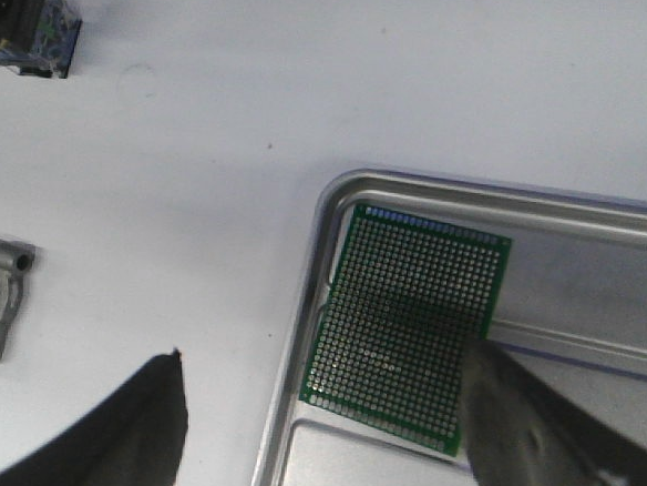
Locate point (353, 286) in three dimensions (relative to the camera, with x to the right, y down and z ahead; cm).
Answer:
(1.2, 1.7, 21.0)

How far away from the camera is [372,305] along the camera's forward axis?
0.207 m

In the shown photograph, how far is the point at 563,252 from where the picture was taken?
0.648 feet

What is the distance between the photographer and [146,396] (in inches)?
3.67

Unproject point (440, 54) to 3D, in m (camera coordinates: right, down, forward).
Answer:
(0.048, -0.077, 0.226)

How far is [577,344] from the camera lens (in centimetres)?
19.0

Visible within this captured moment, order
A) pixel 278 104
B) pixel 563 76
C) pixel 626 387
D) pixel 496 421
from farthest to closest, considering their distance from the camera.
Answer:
pixel 278 104 → pixel 563 76 → pixel 626 387 → pixel 496 421

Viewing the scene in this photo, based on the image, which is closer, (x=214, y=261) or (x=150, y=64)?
(x=214, y=261)

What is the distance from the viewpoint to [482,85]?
21.9cm

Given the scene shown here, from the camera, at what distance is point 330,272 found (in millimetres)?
214

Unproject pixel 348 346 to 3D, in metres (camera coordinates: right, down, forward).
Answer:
(0.009, 0.039, 0.206)

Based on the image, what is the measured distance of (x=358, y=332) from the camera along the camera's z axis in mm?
206

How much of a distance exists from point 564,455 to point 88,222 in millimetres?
224

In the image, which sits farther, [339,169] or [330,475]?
[339,169]

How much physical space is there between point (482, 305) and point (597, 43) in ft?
0.363

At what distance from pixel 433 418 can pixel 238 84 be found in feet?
0.529

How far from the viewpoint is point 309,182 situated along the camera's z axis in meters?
0.227

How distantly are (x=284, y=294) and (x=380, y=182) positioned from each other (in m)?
0.059

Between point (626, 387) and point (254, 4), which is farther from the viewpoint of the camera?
point (254, 4)

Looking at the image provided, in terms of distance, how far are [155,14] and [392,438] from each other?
0.218 m

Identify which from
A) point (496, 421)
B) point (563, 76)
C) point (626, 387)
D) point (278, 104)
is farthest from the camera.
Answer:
point (278, 104)

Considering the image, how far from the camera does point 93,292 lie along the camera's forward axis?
0.238 metres

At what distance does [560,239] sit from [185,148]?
6.24 inches
